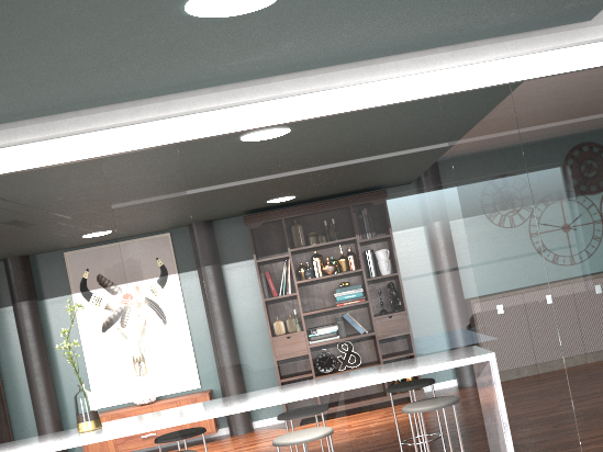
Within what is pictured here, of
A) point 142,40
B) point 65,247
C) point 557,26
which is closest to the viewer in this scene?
point 142,40

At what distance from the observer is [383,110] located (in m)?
3.67

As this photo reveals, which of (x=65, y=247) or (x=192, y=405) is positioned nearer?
(x=192, y=405)

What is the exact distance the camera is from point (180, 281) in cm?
364

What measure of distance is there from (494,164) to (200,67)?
1171 millimetres

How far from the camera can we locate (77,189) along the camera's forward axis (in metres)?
5.55

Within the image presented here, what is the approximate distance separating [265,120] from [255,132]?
0.06 metres

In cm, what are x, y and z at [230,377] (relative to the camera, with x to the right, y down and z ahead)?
(-26, 56, 361)

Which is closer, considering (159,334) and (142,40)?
(142,40)

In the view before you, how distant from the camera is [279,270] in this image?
3.63 m

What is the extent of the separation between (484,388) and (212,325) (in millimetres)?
1046

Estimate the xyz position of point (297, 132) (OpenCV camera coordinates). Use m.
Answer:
(-0.01, -0.35, 3.66)

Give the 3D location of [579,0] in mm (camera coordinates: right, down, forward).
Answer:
(929, -757, 3222)

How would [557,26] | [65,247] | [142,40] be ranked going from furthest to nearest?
[65,247]
[557,26]
[142,40]

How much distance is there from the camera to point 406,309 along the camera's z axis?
11.9ft

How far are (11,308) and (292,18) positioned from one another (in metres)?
7.28

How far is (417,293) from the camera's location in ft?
11.9

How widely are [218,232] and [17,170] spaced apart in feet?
2.44

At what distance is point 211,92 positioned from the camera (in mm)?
3581

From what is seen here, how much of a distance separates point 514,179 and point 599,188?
13.1 inches

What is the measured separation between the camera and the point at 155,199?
144 inches

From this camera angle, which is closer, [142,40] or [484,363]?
[142,40]

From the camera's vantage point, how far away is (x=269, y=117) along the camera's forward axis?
12.0ft
